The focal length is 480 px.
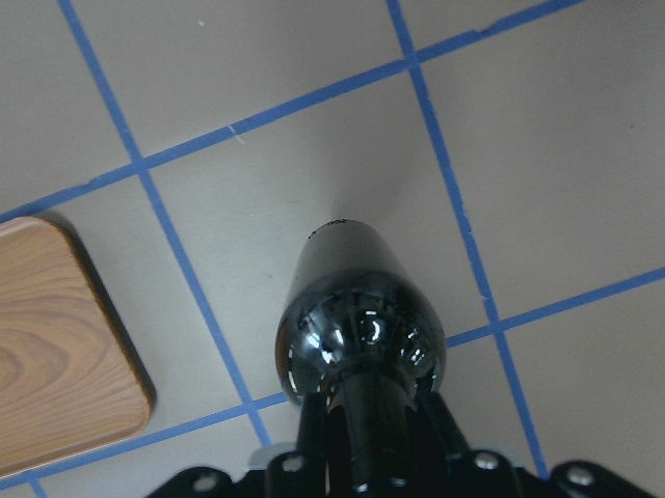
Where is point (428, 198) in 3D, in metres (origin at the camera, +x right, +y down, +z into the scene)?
(0.079, -0.044, 0.409)

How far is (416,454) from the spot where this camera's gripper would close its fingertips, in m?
0.030

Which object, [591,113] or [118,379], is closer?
[591,113]

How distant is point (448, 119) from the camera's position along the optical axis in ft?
1.293

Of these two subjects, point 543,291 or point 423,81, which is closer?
point 423,81

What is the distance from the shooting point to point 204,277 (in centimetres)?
42.9

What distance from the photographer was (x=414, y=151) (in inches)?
15.77

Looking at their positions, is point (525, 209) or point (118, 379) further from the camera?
point (118, 379)

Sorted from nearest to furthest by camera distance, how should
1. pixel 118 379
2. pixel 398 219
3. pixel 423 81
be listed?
pixel 423 81 < pixel 398 219 < pixel 118 379

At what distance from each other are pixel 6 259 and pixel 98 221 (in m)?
0.093

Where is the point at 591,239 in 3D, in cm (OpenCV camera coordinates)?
(22.0, -1.0, 41.4)

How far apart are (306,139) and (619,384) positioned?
0.361 m

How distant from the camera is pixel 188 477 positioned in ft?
0.348

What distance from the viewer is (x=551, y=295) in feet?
1.396

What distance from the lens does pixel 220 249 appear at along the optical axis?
16.65 inches

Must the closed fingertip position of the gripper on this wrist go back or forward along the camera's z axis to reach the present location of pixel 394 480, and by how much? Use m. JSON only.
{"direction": "back", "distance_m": 0.045}

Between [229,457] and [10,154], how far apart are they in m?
0.338

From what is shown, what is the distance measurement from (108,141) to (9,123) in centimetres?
8.4

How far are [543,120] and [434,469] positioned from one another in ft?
1.127

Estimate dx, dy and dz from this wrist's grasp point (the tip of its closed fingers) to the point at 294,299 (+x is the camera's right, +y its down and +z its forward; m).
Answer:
(-0.030, -0.036, 0.050)

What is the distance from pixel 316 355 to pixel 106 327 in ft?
1.067

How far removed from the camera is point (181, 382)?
453 mm

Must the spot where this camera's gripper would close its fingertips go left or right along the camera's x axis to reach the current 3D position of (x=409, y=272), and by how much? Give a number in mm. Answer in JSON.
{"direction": "right", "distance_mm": 53}

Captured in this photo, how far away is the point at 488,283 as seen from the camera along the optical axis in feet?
1.393

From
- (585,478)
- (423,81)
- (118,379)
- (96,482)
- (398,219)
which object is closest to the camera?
(585,478)

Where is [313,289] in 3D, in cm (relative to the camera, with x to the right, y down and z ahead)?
(-0.9, 1.7, 20.7)

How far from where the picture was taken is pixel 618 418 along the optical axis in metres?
0.451
